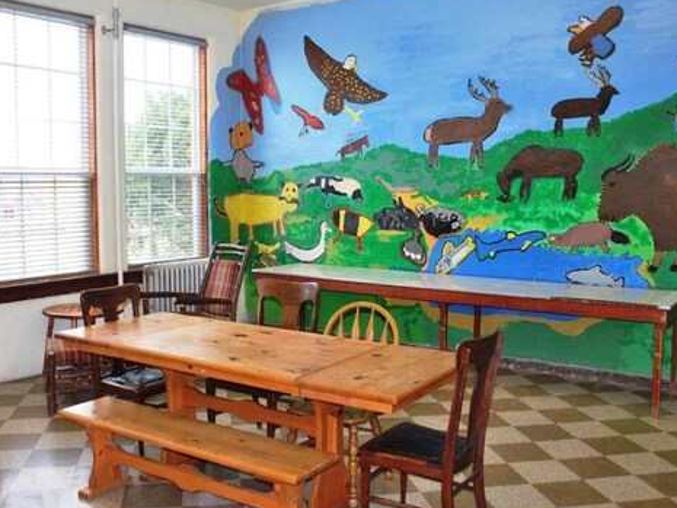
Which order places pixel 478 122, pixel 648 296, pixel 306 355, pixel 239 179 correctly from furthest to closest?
pixel 239 179 → pixel 478 122 → pixel 648 296 → pixel 306 355

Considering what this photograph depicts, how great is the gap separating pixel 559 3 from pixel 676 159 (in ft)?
4.69

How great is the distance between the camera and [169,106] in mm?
6741

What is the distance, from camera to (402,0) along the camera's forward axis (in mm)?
6364

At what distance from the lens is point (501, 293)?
17.3ft

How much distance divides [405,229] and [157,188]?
225 cm

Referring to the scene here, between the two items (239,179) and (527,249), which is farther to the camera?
(239,179)

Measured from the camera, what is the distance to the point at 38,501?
3498 millimetres

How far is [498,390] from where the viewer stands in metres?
5.46

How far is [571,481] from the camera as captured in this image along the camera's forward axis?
152 inches

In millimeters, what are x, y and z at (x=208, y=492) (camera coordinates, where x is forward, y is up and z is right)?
(3354, -1078, -585)

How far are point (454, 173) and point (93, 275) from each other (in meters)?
3.09

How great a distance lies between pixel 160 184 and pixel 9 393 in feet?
7.71

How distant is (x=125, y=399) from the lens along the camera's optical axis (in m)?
3.96

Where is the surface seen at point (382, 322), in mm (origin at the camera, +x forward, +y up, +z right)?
(6878, -626, 397)

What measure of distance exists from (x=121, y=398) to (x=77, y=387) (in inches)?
52.5

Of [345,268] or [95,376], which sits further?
[345,268]

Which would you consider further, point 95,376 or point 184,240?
point 184,240

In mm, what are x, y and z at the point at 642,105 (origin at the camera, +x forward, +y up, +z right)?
(5443, 1058, 2163)

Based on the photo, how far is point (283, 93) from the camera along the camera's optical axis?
7115 mm

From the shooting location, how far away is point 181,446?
3.16m

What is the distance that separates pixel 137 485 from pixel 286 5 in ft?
15.9

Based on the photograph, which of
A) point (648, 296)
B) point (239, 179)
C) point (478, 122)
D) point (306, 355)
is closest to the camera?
point (306, 355)
